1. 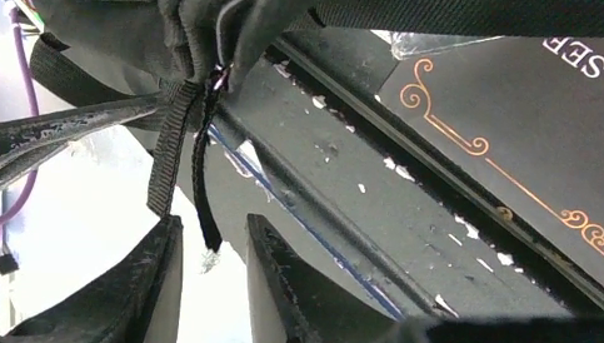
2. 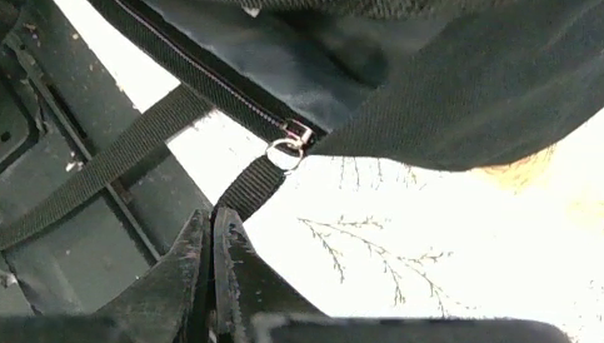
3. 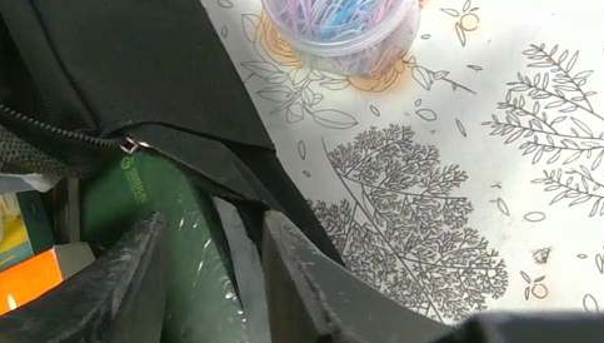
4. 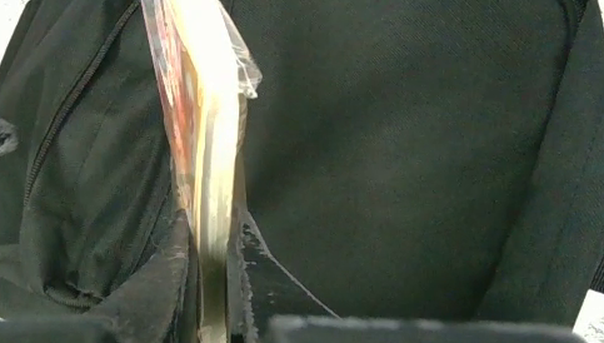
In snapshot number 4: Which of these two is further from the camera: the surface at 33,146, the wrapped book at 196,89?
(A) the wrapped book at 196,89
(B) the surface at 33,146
(B)
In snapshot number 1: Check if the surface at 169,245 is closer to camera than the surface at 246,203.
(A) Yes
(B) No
(A)
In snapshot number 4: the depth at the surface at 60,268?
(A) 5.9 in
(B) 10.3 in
(B)
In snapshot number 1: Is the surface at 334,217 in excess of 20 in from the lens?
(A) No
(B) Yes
(A)
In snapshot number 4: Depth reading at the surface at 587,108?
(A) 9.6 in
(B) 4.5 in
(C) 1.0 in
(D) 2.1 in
(A)
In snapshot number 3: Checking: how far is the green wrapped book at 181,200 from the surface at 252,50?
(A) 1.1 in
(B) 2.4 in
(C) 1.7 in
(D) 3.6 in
(D)
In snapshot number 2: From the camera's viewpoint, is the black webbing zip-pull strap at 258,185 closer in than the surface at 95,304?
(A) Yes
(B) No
(A)
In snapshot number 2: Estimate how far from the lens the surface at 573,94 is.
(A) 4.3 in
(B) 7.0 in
(B)
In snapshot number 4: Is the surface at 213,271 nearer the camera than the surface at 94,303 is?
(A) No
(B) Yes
(B)
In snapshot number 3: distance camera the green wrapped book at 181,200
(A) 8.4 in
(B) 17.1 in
(A)
